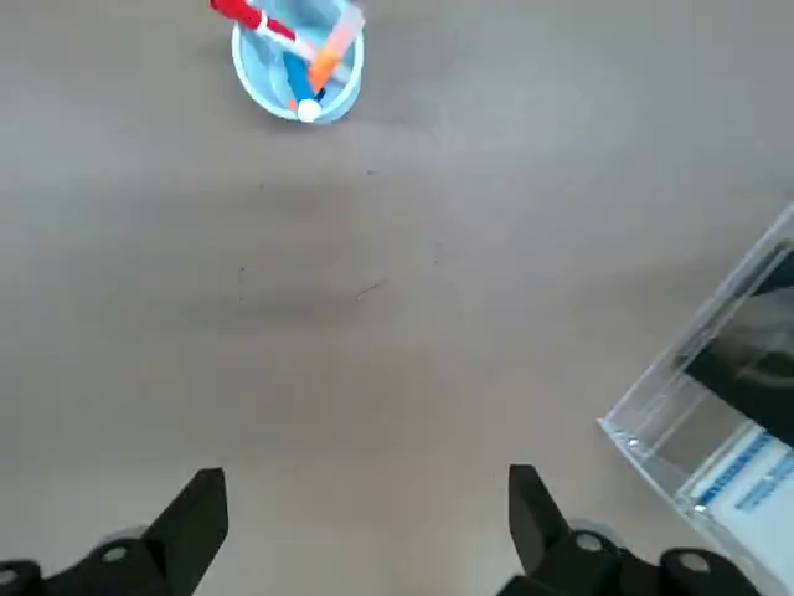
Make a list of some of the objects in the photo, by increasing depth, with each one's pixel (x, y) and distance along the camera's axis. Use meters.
red marker: [257, 20], 0.311 m
orange marker: [351, 22], 0.313 m
blue marker: [308, 106], 0.318 m
light blue cup: [261, 71], 0.367 m
clear plastic box: [702, 425], 0.519 m

